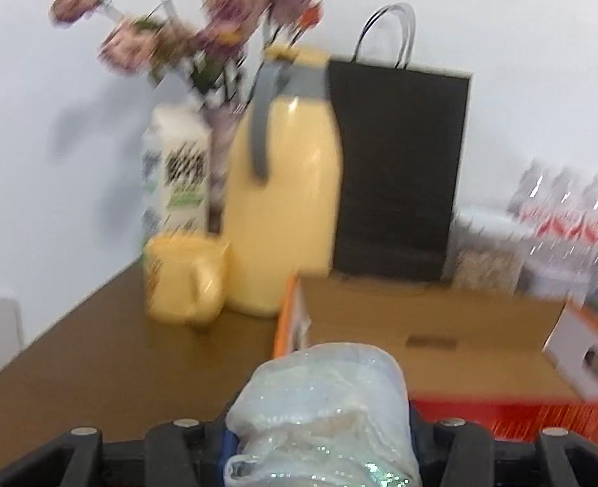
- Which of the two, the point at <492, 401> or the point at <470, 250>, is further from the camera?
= point at <470, 250>
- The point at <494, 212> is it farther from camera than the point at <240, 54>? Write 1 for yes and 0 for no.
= 1
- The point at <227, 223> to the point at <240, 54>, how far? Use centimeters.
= 22.1
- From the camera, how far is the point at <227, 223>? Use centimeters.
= 56.4
